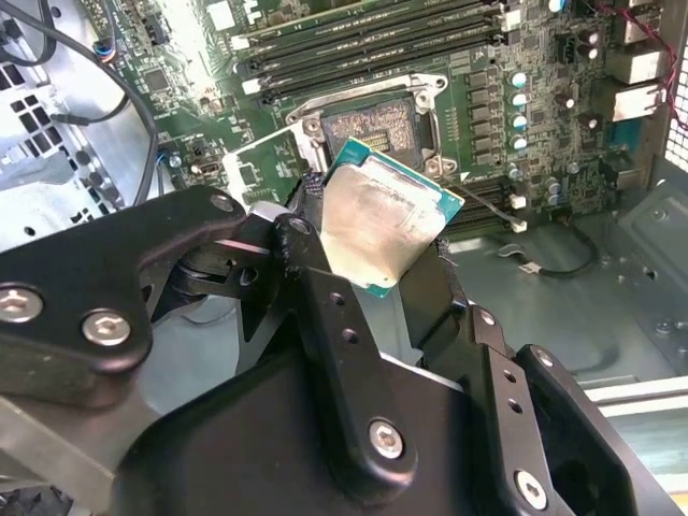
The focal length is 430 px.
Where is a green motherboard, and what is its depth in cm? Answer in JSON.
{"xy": [471, 90], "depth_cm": 26.0}
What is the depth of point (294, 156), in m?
0.288
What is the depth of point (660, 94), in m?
0.231
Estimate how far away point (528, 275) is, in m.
0.285
